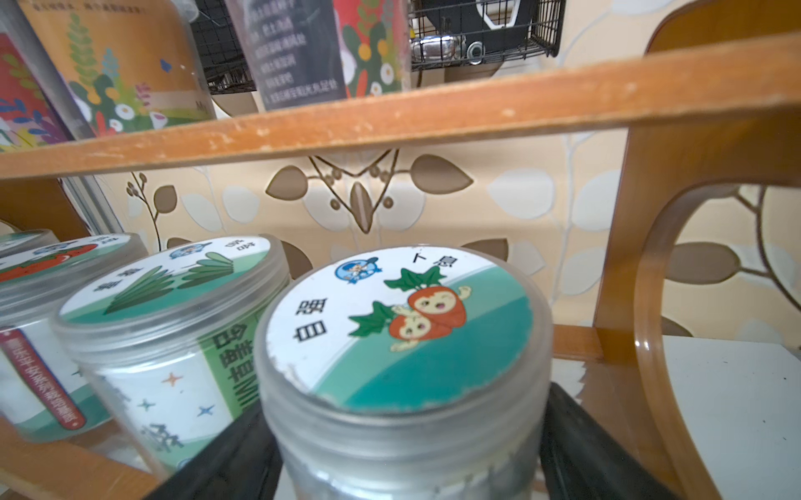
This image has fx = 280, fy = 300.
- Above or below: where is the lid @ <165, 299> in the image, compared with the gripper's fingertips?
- above
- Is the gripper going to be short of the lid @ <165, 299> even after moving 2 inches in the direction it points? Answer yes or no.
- no
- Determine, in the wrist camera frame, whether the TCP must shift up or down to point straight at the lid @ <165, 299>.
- up
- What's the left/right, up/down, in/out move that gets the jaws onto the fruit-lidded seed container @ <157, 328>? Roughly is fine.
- 3 inches left; 1 inch up; 0 inches forward
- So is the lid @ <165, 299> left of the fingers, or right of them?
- left
